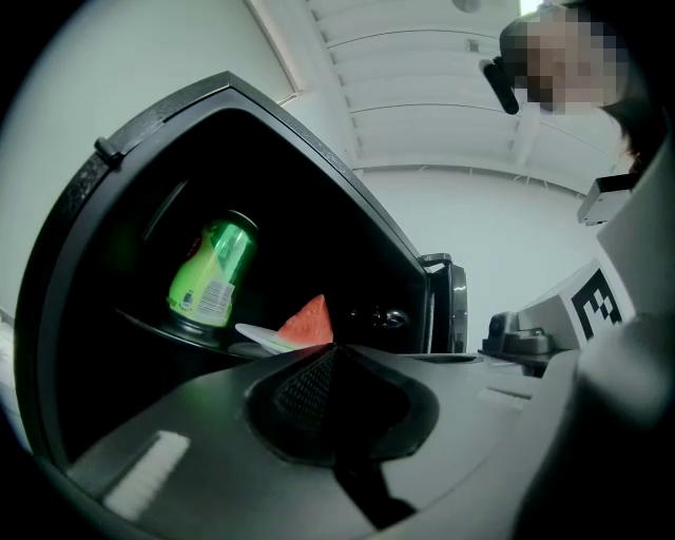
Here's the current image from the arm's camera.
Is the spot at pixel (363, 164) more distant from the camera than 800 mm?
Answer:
yes
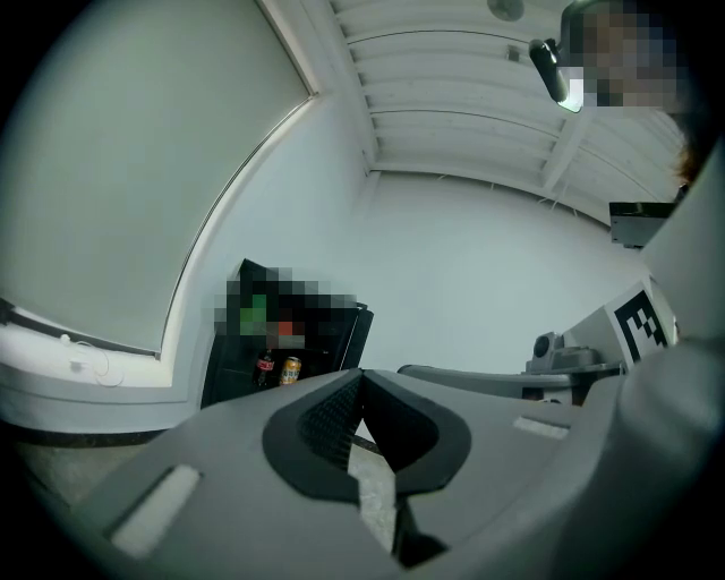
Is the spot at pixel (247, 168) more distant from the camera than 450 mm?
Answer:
yes
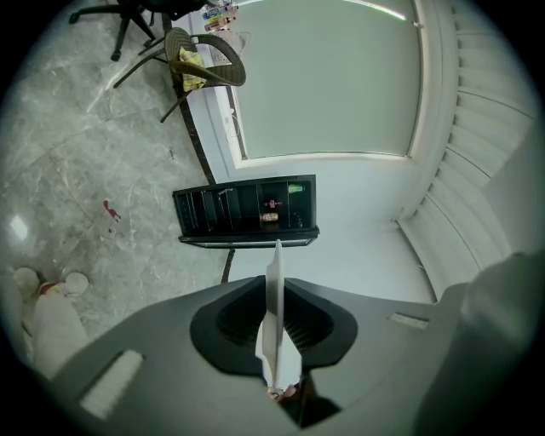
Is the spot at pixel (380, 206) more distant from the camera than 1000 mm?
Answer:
yes
